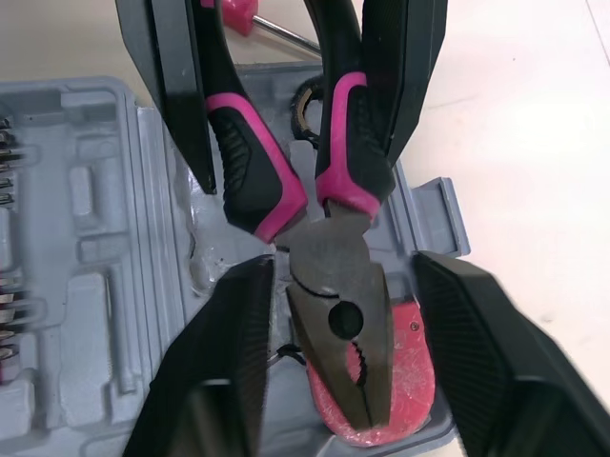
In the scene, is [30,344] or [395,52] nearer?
[395,52]

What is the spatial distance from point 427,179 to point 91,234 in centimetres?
18.0

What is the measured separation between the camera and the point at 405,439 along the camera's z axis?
0.17 meters

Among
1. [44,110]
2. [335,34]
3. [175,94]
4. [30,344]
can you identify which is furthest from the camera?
[44,110]

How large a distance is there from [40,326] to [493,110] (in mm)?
275

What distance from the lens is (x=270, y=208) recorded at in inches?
3.90

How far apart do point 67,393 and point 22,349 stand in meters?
0.03

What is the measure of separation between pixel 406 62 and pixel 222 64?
49 millimetres

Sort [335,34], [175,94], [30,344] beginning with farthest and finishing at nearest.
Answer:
[30,344]
[335,34]
[175,94]

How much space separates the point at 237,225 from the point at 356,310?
39mm

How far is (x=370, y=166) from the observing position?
0.341 ft

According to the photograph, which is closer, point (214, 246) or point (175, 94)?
point (175, 94)

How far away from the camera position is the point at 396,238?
19.7cm

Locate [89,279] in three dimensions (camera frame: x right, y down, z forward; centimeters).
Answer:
(-9.7, 2.3, 16.5)

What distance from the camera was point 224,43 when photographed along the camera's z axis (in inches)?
4.00

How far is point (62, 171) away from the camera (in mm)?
181

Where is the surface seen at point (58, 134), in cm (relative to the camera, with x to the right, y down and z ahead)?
(-12.4, -4.7, 18.5)

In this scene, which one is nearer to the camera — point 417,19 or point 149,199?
point 417,19

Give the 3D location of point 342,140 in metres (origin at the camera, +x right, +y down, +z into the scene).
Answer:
(0.010, -0.025, 0.104)

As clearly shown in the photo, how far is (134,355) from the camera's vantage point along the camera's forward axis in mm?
163

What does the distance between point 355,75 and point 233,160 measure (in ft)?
0.14

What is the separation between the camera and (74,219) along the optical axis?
17.5cm

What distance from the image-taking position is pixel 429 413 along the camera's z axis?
17.2 cm
